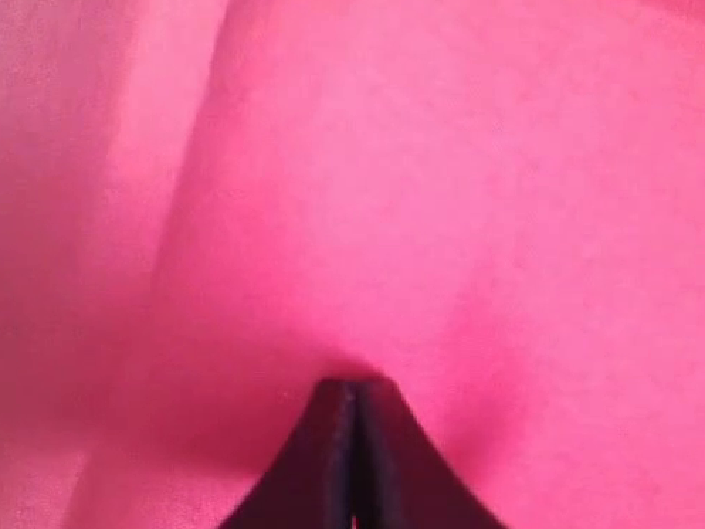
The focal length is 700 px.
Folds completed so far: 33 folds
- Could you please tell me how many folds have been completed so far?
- 33 folds
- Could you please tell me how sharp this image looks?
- The image looks soft and somewhat blurry, with little fine detail.
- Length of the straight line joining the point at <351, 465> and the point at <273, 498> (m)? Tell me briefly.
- Around 0.02 m.
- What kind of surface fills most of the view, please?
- Pink cloth-like material
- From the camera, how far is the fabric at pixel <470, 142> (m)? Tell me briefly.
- Close to 0.11 m.
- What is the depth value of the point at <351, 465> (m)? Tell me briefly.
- Roughly 0.10 m.
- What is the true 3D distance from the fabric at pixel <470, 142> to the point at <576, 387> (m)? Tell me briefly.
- Approximately 0.04 m.
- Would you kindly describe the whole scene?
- A bright pink, fabric-like surface fills nearly the whole view, with gentle folds and shaded areas. At the bottom, the dark tips of what appears to be the gripper come together near the surface. No other distinct objects are visible.
